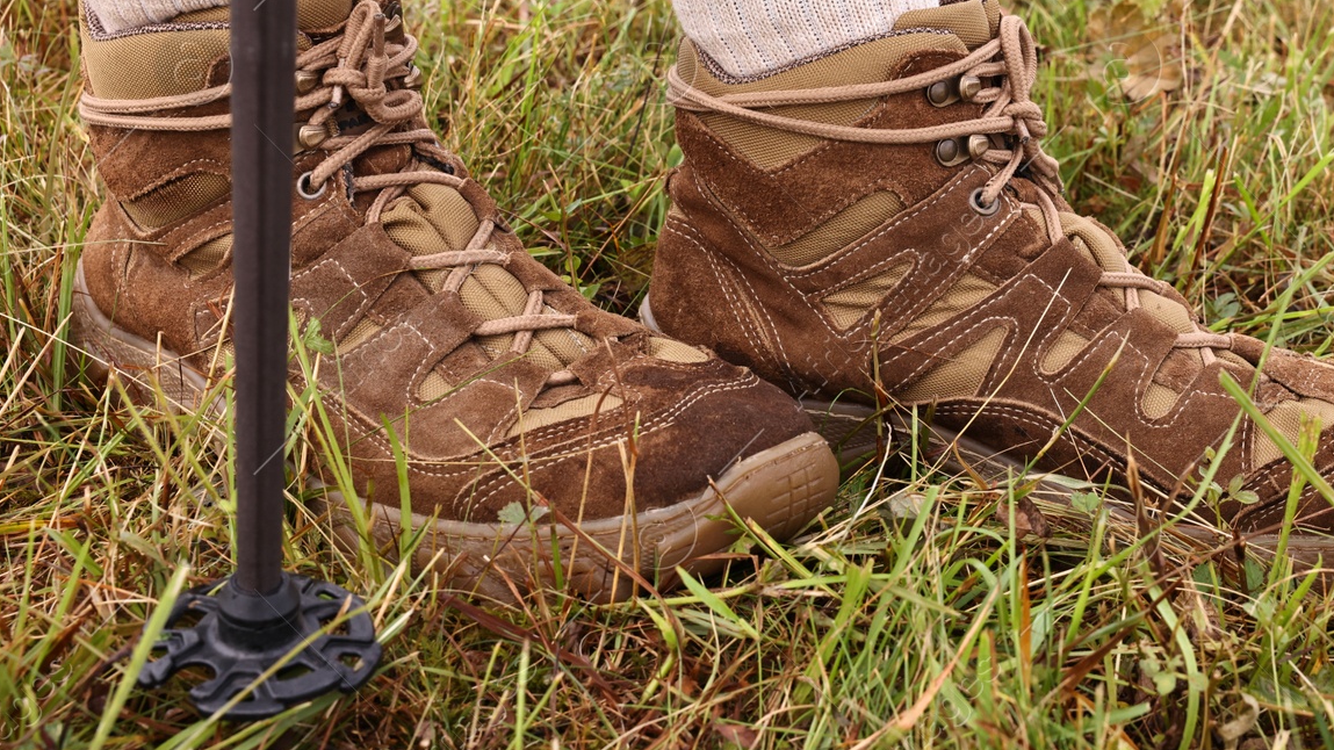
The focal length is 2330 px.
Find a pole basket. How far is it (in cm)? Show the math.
Position in the image: (265, 646)
Opposite edges: (144, 663), (375, 639)
Apparent span = sqrt((375 - 144)^2 + (663 - 639)^2) = 232 px
Actual span ≈ 5.9 cm
Distance = focal length * actual span / apparent span = 2330 * 5.9 / 232 = 59.3 cm
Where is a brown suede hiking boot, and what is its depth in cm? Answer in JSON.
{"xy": [1001, 289], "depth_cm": 71.6}
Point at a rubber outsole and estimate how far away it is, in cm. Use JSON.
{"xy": [1123, 512], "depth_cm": 71.3}
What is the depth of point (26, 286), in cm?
76.2
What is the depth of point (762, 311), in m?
0.733
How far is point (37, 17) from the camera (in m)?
0.929
